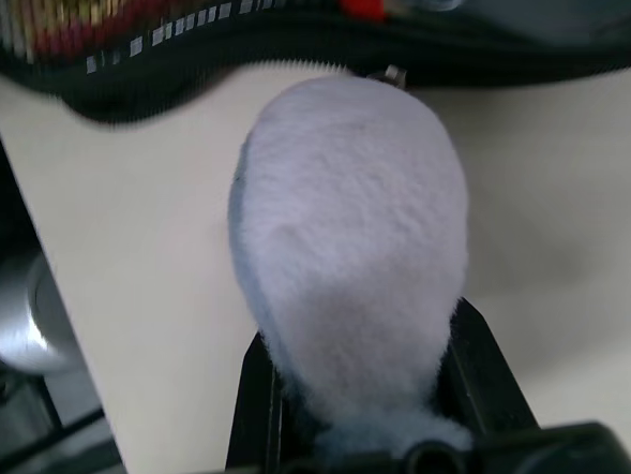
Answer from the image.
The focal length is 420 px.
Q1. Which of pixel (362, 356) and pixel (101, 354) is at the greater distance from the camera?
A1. Pixel (101, 354).

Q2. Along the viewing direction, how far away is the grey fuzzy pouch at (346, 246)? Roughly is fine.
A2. Approximately 6 centimetres.

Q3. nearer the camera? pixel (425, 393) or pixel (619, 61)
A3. Pixel (425, 393).

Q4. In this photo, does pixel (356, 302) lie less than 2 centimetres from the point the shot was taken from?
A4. No.

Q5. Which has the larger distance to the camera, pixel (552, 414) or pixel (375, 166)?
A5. Pixel (552, 414).

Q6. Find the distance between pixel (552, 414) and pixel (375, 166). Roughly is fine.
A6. Approximately 12 centimetres.

